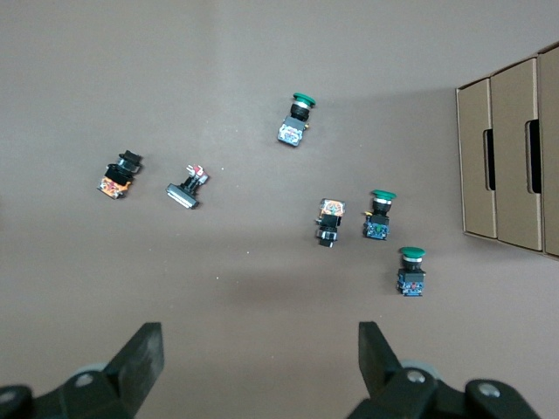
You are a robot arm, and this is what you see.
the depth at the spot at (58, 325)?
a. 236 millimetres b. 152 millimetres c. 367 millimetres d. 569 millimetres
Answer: d
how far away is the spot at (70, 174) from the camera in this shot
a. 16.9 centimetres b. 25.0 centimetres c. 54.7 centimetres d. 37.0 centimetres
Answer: c
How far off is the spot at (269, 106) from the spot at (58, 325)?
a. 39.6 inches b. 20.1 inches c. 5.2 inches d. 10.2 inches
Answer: b
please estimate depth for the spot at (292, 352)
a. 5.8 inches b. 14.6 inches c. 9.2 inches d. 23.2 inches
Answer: d
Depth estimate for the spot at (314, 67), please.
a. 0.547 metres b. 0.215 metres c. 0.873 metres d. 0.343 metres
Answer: a
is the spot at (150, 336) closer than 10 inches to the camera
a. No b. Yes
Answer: b
